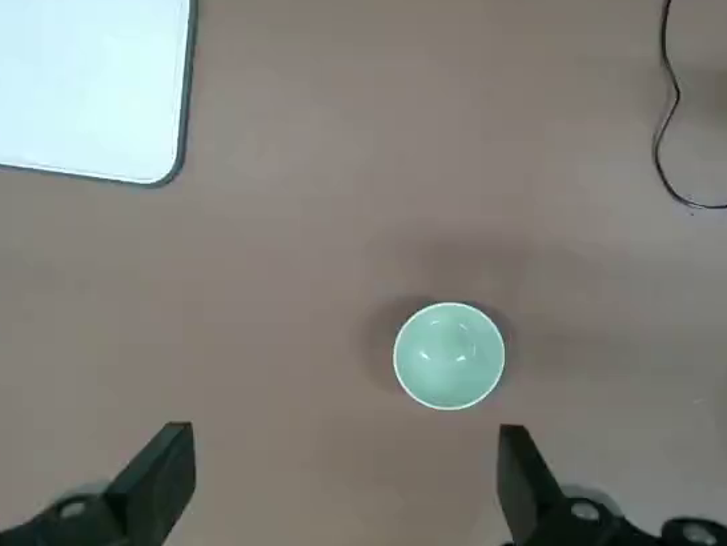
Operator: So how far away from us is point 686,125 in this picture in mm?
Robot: 562 millimetres.
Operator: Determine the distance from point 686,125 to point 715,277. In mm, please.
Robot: 178 millimetres.
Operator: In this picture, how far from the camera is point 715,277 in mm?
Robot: 584 millimetres.
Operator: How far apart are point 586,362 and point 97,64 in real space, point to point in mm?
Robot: 657 millimetres.
